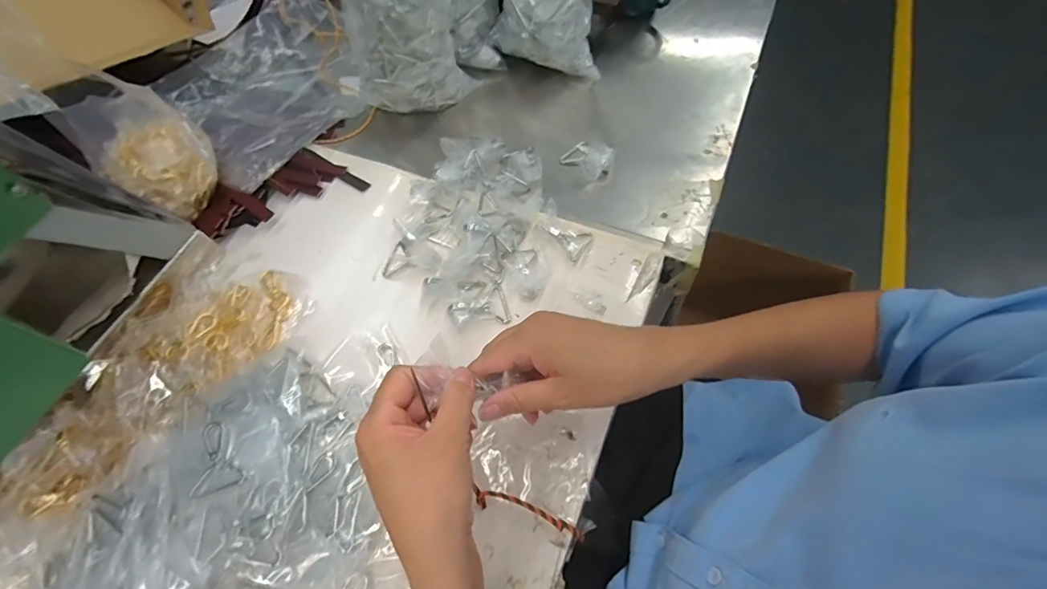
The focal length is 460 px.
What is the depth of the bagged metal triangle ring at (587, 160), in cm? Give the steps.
Edge pixels: (558, 161), (614, 161)
Physical size ~ 7.0 cm
Size in the image = 614 - 558 = 56 px
Distance from the camera = focal length * physical size / size in the image = 460 * 7.0 / 56 = 57.5 cm
